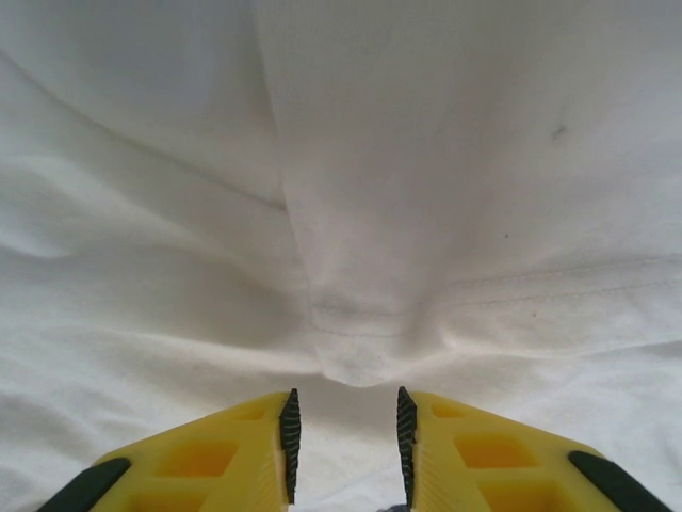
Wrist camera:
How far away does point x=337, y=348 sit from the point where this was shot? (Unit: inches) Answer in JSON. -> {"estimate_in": 4.4}
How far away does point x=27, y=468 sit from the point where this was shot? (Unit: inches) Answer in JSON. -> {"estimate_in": 5.1}
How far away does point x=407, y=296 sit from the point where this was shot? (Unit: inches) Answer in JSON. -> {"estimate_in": 4.1}
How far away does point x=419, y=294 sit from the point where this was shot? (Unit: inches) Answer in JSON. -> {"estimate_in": 4.2}
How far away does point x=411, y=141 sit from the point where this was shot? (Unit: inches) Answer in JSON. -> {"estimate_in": 3.3}
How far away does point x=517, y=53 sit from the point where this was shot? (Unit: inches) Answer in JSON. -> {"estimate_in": 3.1}
